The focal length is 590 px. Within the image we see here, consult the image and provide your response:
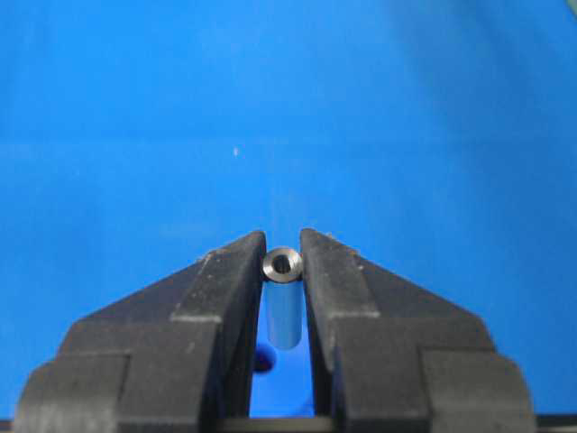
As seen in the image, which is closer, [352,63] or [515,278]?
[515,278]

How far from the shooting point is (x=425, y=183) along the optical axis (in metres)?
0.36

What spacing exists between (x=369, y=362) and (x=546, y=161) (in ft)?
1.15

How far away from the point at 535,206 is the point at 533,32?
18.5 cm

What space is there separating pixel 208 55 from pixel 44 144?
5.13 inches

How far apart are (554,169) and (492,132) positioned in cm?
4.6

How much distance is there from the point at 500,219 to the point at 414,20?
0.641 ft

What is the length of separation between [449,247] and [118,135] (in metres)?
0.21

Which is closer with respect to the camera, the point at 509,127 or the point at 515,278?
the point at 515,278

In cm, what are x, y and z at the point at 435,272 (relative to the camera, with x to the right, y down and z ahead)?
(8.2, 2.6, 32.0)

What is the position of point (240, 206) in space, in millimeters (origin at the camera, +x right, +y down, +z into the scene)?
(-25, -11, 334)

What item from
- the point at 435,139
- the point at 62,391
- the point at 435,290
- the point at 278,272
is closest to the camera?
the point at 62,391

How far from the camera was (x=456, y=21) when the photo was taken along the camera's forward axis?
0.46 meters

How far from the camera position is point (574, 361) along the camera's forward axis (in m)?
0.30

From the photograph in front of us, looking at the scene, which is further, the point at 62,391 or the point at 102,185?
the point at 102,185

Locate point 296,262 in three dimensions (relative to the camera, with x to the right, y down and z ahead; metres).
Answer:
(0.003, 0.010, 0.153)

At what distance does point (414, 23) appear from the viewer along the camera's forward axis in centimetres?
45.6

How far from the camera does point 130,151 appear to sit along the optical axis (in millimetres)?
350

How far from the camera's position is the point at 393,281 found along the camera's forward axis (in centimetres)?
10.3

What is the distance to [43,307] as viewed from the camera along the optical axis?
0.937 ft

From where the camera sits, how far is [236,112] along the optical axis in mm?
379

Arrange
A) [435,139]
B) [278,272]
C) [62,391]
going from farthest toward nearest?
[435,139] → [278,272] → [62,391]

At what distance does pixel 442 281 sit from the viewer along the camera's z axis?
318mm
